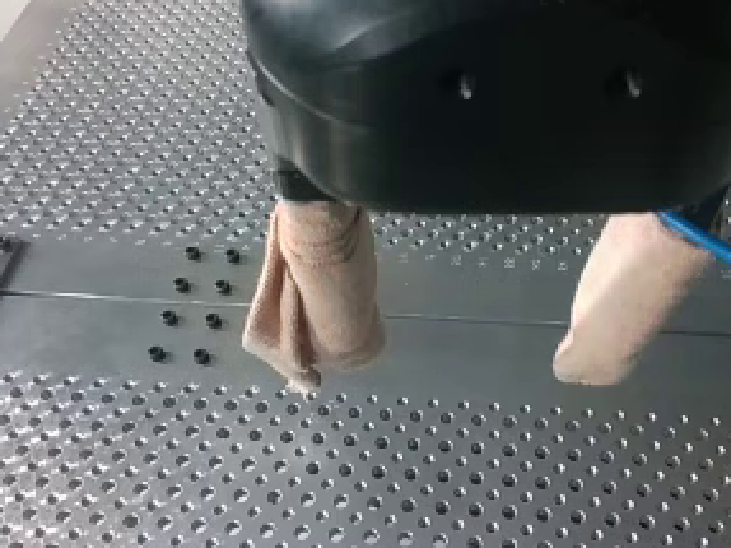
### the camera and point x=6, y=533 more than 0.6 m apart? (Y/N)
N

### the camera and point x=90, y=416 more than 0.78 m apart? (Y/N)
N

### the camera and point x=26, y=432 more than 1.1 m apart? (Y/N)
N

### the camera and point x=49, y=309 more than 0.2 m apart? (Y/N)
Y

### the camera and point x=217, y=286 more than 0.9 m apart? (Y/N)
N

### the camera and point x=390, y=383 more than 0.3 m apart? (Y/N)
Y

